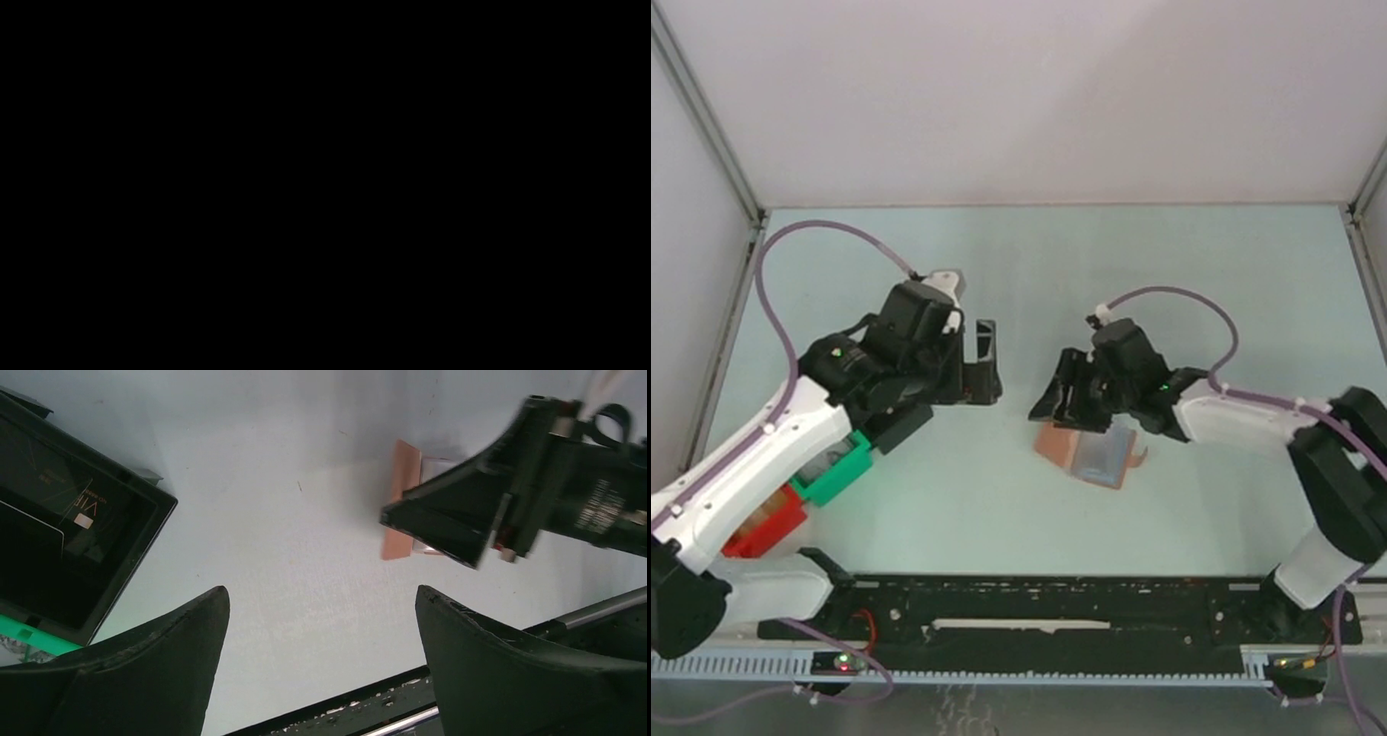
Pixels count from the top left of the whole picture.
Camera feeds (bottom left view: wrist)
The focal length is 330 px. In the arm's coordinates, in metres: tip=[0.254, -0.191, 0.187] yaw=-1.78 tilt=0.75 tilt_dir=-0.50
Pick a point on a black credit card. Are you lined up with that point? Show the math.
Black credit card: pixel (71, 507)
Where the gripper would land if lowered straight down: (275, 542)
Offset right in the image ≈ -0.159 m
Offset up in the image ≈ 0.036 m
Image right, in the arm's axes = (cos(yaw), sin(yaw)) = (cos(-1.78), sin(-1.78)) = (-0.208, -0.978)
Image up, in the arm's axes = (-sin(yaw), cos(yaw)) = (0.978, -0.208)
Move = offset right · image right + offset up · image up = -0.159 · (-0.208, -0.978) + 0.036 · (0.978, -0.208) = (0.068, 0.148) m
Target = tip + move = (0.254, -0.191) + (0.068, 0.148) = (0.322, -0.043) m
Distance to move = √(0.068² + 0.148²) = 0.163 m
Lined up (within 0.02 m)? 0.163 ≥ 0.02, so no
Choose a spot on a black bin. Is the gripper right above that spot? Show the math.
Black bin: pixel (153, 515)
Where the gripper would land if lowered straight down: (275, 542)
Offset right in the image ≈ -0.089 m
Offset up in the image ≈ 0.031 m
Image right, in the arm's axes = (cos(yaw), sin(yaw)) = (cos(-1.78), sin(-1.78)) = (-0.208, -0.978)
Image up, in the arm's axes = (-sin(yaw), cos(yaw)) = (0.978, -0.208)
Move = offset right · image right + offset up · image up = -0.089 · (-0.208, -0.978) + 0.031 · (0.978, -0.208) = (0.049, 0.081) m
Target = tip + move = (0.254, -0.191) + (0.049, 0.081) = (0.303, -0.110) m
Distance to move = √(0.049² + 0.081²) = 0.095 m
Lined up (within 0.02 m)? 0.095 ≥ 0.02, so no
